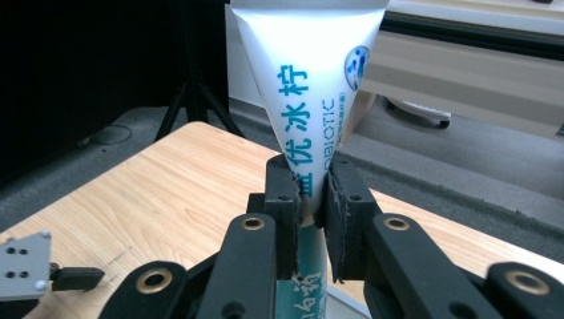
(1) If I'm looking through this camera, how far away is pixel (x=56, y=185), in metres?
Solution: Around 1.196 m
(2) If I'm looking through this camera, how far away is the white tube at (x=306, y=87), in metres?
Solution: Around 0.075 m
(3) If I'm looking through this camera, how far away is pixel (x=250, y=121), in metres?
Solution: Around 1.646 m
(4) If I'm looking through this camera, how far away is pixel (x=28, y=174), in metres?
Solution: Around 1.231 m
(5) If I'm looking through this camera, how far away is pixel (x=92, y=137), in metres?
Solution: Around 1.462 m
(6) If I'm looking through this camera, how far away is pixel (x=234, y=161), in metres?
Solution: Around 0.472 m
